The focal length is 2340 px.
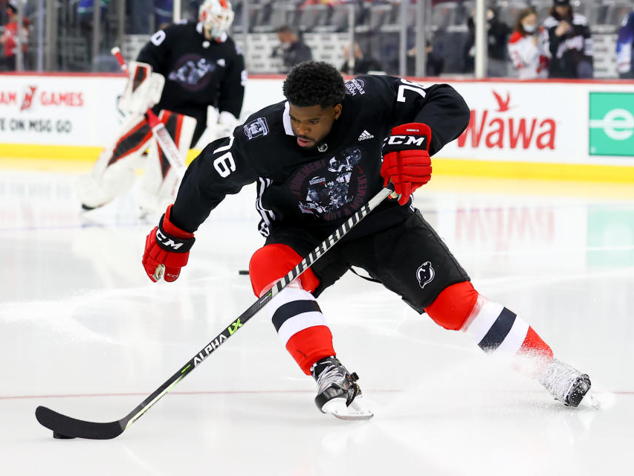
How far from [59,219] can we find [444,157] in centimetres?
659

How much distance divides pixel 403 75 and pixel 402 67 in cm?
12

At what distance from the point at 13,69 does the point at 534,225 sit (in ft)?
39.0

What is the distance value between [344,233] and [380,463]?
94cm

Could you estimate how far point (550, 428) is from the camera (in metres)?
5.61

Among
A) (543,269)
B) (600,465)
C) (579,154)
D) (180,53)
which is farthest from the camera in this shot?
(579,154)

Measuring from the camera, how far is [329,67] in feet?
18.3

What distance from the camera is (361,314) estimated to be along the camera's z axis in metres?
8.73

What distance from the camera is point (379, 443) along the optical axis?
17.6ft

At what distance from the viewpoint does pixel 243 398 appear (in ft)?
20.4

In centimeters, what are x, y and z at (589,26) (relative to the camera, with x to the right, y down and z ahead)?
(228, -177, 1956)

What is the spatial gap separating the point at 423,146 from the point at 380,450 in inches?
32.5

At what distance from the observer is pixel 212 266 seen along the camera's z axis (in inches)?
435

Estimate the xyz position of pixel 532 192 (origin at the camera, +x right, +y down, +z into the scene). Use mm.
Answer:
(1626, -345, 17632)

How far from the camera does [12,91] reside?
24.7 m

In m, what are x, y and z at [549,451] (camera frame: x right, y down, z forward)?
(0.52, 0.48, 5.25)

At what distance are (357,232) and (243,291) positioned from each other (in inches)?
143

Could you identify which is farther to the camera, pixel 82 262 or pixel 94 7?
pixel 94 7

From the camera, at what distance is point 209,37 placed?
14.3 meters

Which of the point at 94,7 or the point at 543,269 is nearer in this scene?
the point at 543,269

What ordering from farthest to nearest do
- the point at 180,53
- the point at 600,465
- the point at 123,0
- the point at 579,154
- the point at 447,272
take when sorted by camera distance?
1. the point at 123,0
2. the point at 579,154
3. the point at 180,53
4. the point at 447,272
5. the point at 600,465

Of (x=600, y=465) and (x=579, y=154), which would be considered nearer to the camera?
(x=600, y=465)

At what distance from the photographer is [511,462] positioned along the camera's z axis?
5099mm
